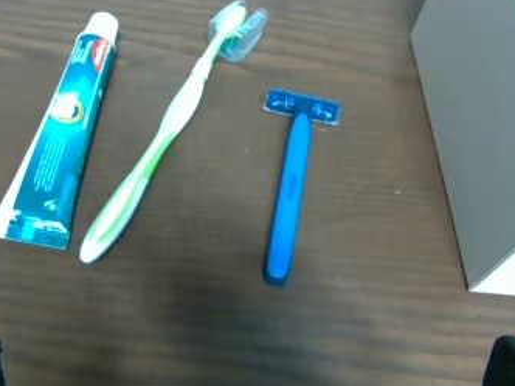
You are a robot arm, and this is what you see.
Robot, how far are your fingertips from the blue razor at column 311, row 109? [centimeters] 20.4 cm
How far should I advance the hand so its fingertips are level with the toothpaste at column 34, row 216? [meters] 0.120 m
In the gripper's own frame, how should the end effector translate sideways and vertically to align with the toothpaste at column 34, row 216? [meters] left by 0.087 m and down by 0.035 m
